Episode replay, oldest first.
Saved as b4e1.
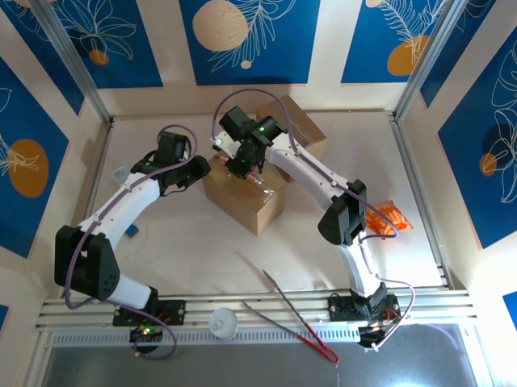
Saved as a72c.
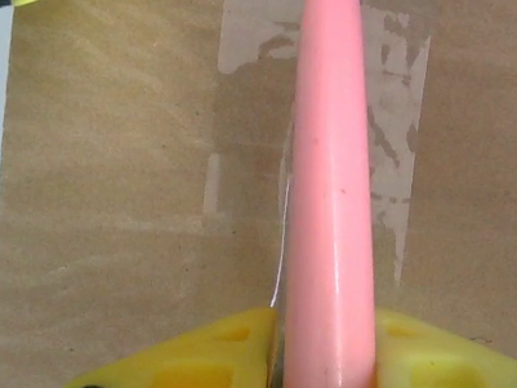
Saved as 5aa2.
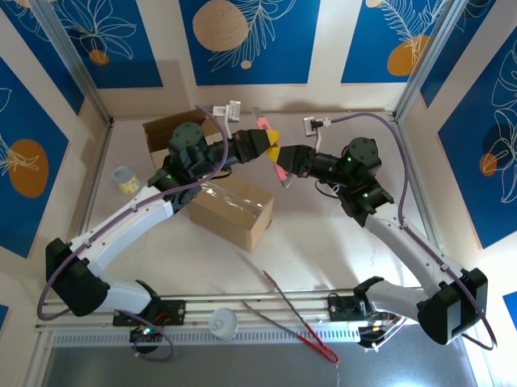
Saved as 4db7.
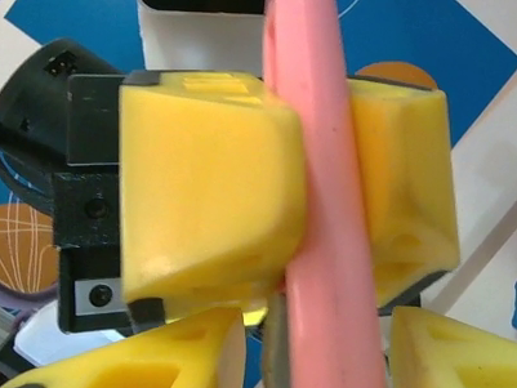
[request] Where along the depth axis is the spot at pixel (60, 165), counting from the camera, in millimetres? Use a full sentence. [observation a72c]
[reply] The camera sees the spot at pixel (60, 165) at a depth of 113 millimeters.
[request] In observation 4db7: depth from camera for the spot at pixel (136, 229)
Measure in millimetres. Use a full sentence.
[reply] Measured from the camera, the spot at pixel (136, 229) is 78 millimeters away.
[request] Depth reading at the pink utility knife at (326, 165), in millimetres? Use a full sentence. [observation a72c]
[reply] The pink utility knife at (326, 165) is at a depth of 67 millimeters.
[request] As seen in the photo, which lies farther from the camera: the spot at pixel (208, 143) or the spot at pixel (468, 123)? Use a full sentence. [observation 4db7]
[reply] From the camera's viewpoint, the farther of the spot at pixel (208, 143) and the spot at pixel (468, 123) is the spot at pixel (468, 123).
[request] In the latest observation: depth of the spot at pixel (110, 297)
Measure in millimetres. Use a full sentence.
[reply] The distance from the camera to the spot at pixel (110, 297) comes out to 143 millimeters.
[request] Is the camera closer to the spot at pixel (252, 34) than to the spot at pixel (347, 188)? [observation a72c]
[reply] No.
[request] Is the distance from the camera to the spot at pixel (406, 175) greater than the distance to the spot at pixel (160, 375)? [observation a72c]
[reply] Yes.
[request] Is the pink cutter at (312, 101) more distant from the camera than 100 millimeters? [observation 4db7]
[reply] No.
